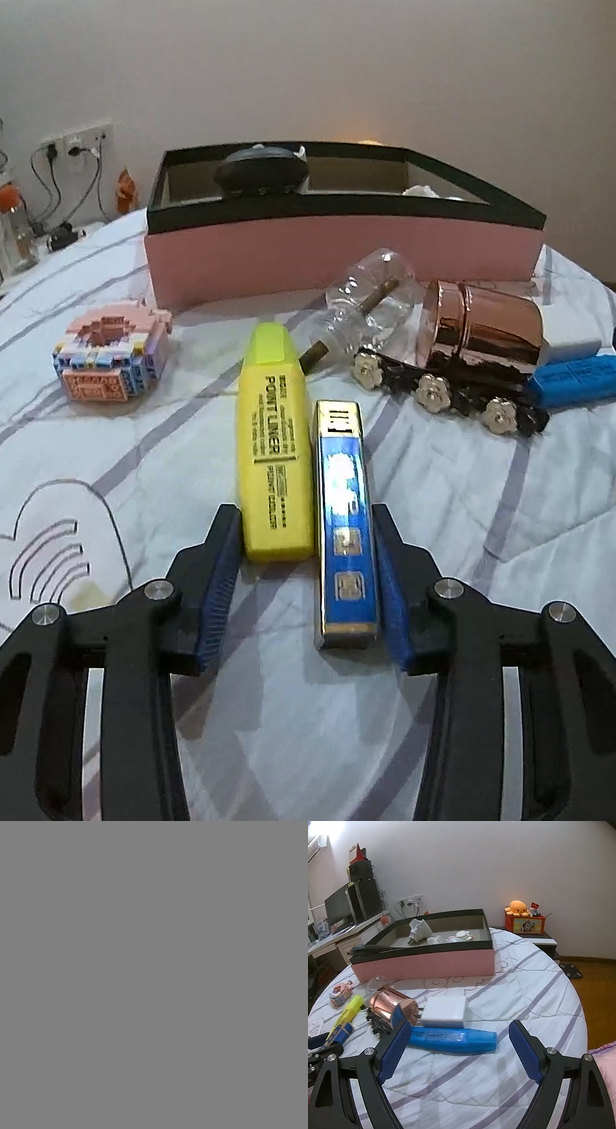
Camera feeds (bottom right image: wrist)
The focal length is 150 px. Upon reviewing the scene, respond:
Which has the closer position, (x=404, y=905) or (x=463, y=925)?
(x=463, y=925)

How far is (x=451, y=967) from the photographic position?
22.5 centimetres

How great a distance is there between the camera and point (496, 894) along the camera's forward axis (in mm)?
1113

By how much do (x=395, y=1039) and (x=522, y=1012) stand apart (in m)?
0.140

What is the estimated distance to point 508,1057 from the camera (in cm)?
11.9

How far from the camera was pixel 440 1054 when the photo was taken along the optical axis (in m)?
0.131

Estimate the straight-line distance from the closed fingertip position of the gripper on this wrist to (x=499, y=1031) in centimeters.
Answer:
4.9

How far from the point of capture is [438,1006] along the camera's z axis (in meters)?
0.161

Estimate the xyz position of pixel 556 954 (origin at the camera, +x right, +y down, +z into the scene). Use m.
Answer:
(0.790, -0.179, 1.028)

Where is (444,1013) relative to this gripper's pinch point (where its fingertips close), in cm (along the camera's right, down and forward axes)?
(-1.7, -0.3, 2.5)

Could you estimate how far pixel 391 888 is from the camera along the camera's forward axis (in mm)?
1090

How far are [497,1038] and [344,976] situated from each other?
1.243 ft

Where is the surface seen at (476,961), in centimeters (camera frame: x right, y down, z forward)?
(2.1, -2.0, 21.5)

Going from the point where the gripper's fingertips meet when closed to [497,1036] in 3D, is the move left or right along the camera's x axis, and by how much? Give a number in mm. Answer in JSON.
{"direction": "right", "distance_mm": 39}

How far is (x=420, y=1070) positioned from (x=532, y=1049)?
10.8cm

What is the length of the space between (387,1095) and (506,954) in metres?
0.285

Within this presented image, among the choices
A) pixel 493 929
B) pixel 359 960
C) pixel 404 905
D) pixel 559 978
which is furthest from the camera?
pixel 404 905

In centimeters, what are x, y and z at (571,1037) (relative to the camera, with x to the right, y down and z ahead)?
(12.4, 6.7, 11.9)

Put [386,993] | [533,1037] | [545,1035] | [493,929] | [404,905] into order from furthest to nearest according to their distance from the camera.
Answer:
[404,905], [493,929], [386,993], [545,1035], [533,1037]

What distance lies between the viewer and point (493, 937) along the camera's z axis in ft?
1.093

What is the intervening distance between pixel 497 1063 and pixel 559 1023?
0.088 meters

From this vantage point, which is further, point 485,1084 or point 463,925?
point 463,925

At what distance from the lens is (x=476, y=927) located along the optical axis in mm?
393

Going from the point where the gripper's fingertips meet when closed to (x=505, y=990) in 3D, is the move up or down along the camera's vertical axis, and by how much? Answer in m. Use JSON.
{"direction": "up", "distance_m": 0.023}

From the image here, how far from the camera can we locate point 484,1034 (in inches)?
5.15

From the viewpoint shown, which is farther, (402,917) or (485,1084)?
(402,917)

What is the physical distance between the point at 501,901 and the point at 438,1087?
52.68 inches
